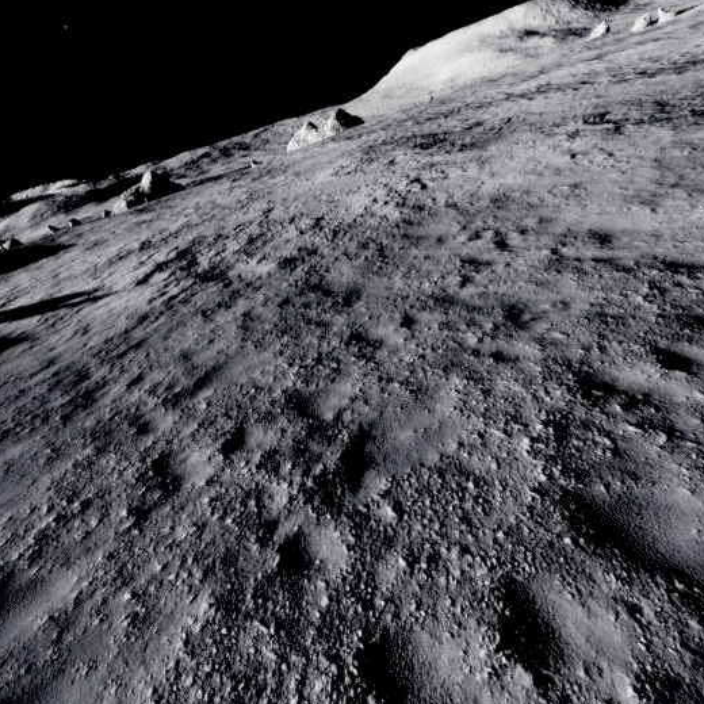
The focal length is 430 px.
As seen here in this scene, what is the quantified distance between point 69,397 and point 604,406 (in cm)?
966

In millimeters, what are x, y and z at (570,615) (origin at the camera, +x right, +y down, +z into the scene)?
(1532, 1848, 3352)

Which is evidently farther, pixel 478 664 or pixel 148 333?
pixel 148 333

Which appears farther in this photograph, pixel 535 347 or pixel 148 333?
pixel 148 333

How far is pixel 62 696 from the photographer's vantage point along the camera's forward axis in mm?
3422

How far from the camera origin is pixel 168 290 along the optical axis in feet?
53.0

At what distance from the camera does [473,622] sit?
3.43 m

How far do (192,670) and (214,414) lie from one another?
3.95 meters

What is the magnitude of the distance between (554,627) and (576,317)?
17.1 ft

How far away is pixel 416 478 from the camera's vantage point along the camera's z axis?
190 inches

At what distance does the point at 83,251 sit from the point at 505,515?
44.3 metres

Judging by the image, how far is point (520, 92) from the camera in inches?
1922

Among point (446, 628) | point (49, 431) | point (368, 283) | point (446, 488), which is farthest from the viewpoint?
point (368, 283)

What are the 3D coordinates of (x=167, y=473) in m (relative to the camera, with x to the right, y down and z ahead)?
(-2.52, 1.62, 5.84)

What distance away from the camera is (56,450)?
698 cm

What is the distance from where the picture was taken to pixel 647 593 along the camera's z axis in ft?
11.1

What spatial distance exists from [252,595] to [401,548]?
1.38 metres

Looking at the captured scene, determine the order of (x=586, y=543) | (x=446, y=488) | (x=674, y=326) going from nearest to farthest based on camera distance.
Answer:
(x=586, y=543)
(x=446, y=488)
(x=674, y=326)

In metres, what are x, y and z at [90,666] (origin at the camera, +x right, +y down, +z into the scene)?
(-2.15, 2.56, 3.60)

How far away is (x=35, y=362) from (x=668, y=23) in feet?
312

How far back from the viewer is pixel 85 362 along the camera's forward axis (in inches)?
429

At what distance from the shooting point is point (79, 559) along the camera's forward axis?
184 inches
